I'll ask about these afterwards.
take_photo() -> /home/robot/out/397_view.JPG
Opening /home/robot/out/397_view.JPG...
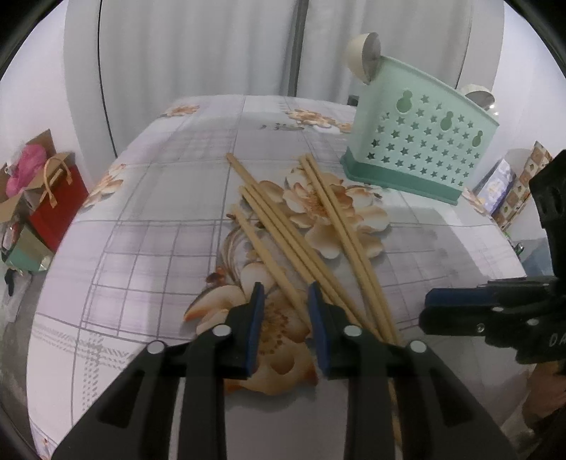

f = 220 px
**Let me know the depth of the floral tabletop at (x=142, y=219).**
0.159 m

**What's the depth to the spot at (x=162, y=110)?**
0.823 m

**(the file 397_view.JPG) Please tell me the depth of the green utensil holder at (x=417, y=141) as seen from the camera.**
0.185 m

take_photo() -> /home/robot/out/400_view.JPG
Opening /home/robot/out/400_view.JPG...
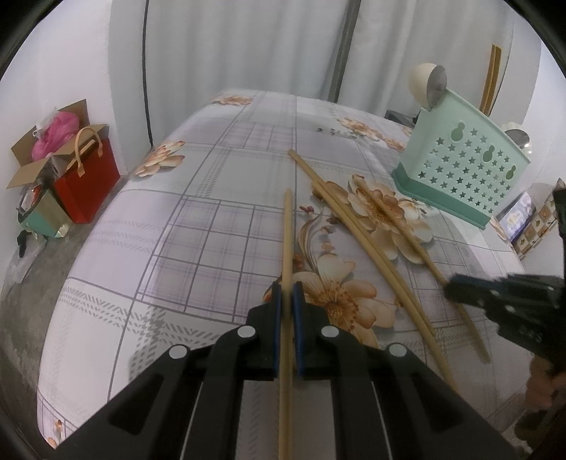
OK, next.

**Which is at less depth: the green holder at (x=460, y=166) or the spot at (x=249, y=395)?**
the spot at (x=249, y=395)

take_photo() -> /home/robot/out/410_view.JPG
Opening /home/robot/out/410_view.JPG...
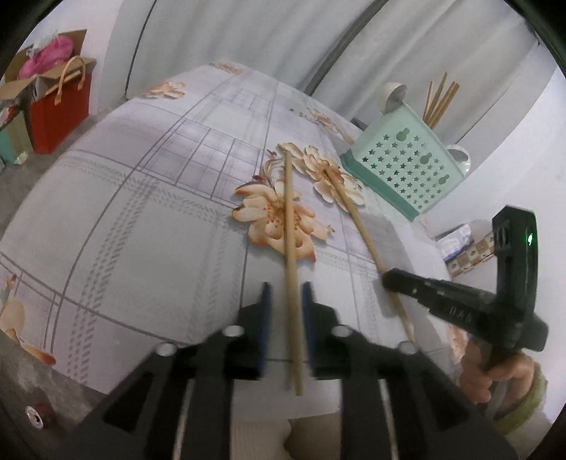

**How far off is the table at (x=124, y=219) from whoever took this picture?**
0.105 m

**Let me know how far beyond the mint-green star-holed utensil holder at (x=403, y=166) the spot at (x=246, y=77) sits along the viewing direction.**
0.095 m

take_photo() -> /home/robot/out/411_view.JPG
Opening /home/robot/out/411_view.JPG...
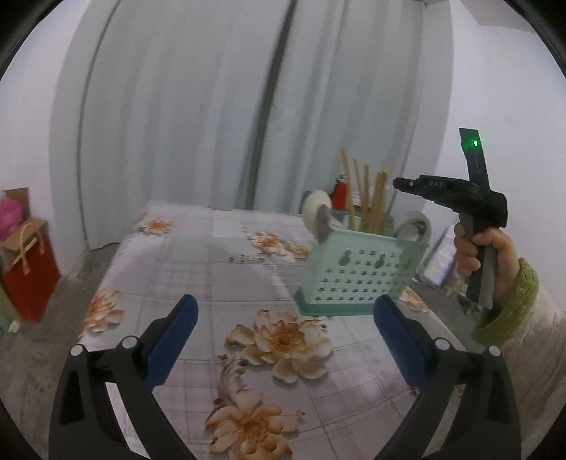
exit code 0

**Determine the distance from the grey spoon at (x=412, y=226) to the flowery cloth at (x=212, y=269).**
0.341 m

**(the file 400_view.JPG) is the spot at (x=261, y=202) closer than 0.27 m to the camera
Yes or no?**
yes

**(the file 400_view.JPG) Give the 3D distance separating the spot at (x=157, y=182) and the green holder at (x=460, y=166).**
0.336 m

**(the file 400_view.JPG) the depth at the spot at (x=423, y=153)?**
0.194 m

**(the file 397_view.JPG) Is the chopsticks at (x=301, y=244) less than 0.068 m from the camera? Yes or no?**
no

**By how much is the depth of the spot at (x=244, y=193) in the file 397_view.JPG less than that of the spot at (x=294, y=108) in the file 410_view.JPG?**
0.195 m

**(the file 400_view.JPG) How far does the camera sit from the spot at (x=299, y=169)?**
0.226 m

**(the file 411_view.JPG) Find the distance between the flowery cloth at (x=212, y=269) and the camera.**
0.362 m

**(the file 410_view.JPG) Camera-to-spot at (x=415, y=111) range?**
1.061 m

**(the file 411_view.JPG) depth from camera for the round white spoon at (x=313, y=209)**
0.276 m

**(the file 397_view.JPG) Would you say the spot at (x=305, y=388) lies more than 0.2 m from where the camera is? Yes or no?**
no

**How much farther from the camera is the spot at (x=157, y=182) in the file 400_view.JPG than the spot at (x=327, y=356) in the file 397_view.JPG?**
0.115 m

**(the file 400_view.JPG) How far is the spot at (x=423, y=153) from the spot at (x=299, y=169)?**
0.145 m

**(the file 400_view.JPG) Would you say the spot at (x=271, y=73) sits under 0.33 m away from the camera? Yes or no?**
no

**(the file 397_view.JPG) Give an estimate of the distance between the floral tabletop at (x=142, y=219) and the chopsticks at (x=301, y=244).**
0.136 m

